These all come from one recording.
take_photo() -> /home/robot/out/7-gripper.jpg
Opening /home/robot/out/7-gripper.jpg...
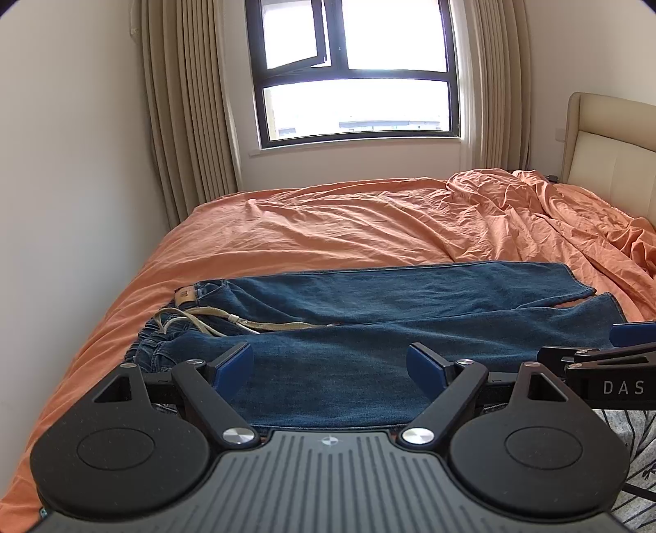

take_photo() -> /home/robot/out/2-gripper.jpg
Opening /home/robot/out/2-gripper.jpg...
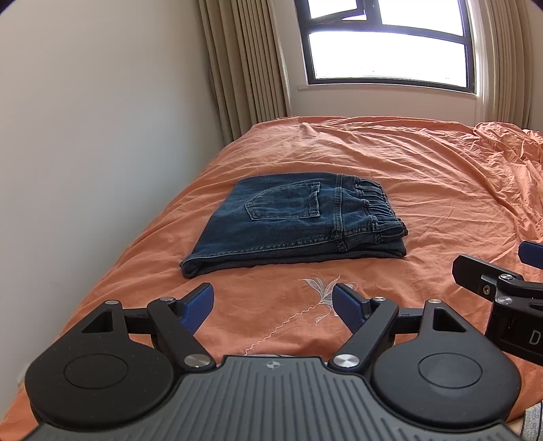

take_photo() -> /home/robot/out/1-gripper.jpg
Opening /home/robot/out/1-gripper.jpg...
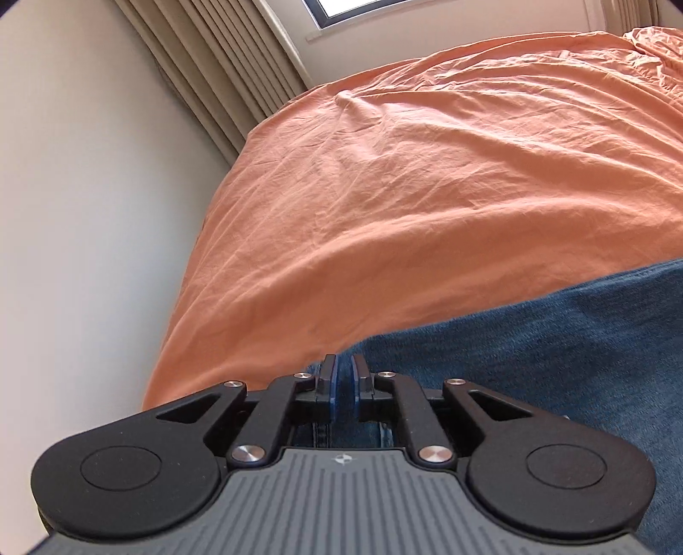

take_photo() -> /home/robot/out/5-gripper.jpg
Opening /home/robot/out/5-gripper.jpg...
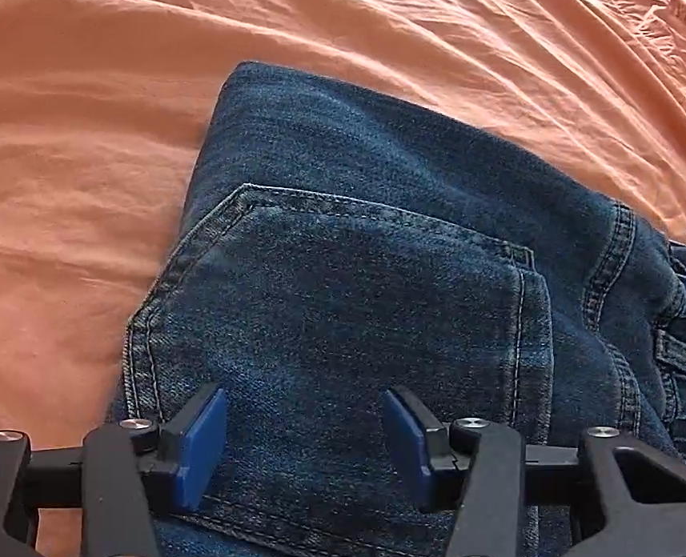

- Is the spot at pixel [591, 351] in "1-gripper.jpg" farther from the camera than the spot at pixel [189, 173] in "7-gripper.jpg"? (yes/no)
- No.
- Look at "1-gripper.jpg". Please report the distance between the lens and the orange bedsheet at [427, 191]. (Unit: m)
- 0.31 m.
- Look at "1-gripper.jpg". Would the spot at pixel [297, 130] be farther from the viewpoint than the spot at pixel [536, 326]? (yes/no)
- Yes.
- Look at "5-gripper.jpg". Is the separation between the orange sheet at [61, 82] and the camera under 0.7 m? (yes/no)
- Yes.
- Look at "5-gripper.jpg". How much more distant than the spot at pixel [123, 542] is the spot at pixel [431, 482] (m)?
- 0.03 m.
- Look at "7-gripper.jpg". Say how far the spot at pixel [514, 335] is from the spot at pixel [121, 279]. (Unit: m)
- 1.59 m.
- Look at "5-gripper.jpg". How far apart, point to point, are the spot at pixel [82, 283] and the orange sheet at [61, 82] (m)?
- 0.13 m.
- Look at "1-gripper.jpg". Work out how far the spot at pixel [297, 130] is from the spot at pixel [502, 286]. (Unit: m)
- 0.53 m.
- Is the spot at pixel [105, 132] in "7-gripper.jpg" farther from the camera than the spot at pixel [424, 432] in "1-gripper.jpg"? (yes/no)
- Yes.
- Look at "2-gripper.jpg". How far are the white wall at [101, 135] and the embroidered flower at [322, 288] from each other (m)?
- 1.02 m.
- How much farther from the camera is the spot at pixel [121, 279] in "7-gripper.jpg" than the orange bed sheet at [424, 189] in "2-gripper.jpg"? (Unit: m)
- 0.77 m.
